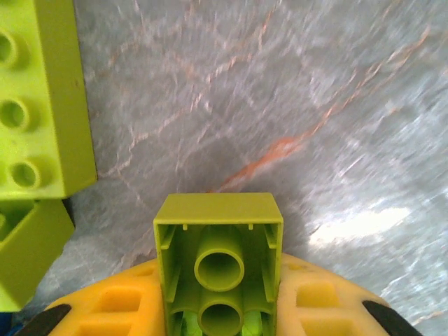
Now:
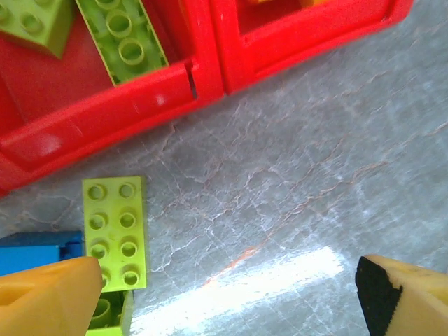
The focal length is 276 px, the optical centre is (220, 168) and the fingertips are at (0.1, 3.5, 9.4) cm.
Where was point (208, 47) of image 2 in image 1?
out of view
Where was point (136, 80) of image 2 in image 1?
out of view
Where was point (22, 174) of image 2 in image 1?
out of view
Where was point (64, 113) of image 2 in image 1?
out of view
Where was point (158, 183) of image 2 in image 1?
[98, 3]
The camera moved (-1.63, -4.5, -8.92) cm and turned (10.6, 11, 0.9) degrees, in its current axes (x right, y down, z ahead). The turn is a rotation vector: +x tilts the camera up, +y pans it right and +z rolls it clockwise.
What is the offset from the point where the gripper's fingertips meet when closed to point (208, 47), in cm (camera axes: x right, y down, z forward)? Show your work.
In image 1: out of view, so can't triangulate
Depth by eye ≈ 12.2 cm
Right of the camera = (x − centre x) × depth / focal length = (208 − 220) × 12.2 / 276 = -0.5 cm
Down from the camera = (y − centre y) × depth / focal length = (47 − 168) × 12.2 / 276 = -5.3 cm
From the fingertips = (right, down, depth) − fingertips = (-0.5, -5.3, 12.2) − (0.1, 3.5, 9.4) = (-0.6, -8.8, 2.8) cm
If I closed now, would that point be between the fingertips? no
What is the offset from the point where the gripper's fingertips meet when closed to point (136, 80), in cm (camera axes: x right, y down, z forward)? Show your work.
In image 1: out of view, so can't triangulate
Depth by eye ≈ 12.7 cm
Right of the camera = (x − centre x) × depth / focal length = (136 − 220) × 12.7 / 276 = -3.9 cm
Down from the camera = (y − centre y) × depth / focal length = (80 − 168) × 12.7 / 276 = -4.0 cm
From the fingertips = (right, down, depth) − fingertips = (-3.9, -4.0, 12.7) − (0.1, 3.5, 9.4) = (-4.0, -7.5, 3.3) cm
If I closed now, would that point be between the fingertips? no
